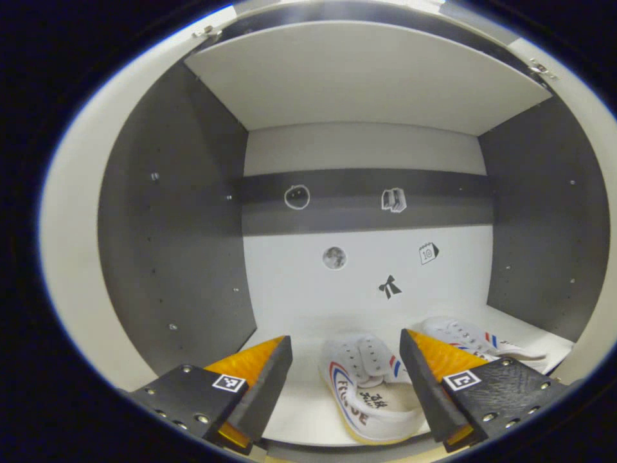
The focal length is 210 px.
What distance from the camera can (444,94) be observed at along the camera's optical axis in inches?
8.30

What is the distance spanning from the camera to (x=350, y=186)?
14.47 inches

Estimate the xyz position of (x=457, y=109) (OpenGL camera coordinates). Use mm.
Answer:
(262, 267, -243)

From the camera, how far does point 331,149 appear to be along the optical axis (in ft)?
1.214

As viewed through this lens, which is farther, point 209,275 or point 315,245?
point 315,245

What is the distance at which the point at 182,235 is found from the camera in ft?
0.721

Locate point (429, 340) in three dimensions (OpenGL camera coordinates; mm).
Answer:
(82, -89, -108)

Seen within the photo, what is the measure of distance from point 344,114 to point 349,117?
0.015 m

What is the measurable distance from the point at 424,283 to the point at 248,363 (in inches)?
14.84

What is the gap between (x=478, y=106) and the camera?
0.206 m

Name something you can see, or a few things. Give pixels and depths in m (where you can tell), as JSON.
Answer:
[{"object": "shoe cabinet", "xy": [364, 83], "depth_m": 0.232}, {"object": "pale shelf", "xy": [300, 411]}]

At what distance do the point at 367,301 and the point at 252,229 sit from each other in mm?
275

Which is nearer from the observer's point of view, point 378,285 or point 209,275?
point 209,275

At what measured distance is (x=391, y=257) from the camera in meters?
0.364

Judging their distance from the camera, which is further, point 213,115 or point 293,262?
point 293,262

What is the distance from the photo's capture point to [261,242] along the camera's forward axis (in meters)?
0.391

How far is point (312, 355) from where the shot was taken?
1.015ft

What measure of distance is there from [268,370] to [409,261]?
1.139 feet
